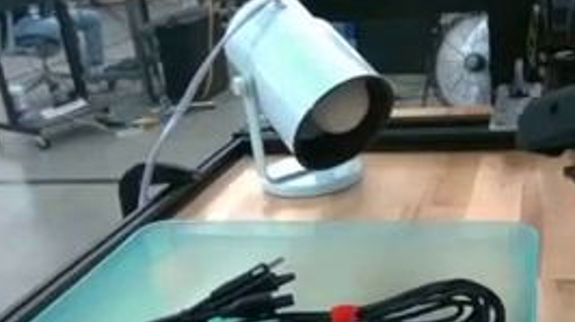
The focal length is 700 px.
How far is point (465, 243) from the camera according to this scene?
1.593 feet

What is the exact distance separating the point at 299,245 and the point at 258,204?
219 millimetres

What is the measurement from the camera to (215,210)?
0.733 metres

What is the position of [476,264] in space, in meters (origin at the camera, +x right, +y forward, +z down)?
(0.134, 0.484, 0.074)

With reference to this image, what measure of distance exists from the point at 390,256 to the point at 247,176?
0.356 metres

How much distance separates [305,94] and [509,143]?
0.956 ft

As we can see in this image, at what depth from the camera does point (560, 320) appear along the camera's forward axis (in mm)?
457

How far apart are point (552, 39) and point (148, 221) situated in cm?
42.7

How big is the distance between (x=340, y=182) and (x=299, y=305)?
0.831ft

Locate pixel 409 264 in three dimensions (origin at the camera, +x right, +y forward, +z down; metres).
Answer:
(0.089, 0.499, 0.076)

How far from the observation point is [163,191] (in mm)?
753

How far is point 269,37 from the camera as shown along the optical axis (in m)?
0.705

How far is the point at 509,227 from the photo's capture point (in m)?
0.477

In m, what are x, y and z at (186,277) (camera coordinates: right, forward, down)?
(-0.077, 0.541, 0.091)

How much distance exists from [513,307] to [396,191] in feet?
0.924

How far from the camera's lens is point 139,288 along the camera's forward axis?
0.499 m

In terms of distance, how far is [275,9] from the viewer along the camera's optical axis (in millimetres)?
723

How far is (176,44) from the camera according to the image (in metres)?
3.755
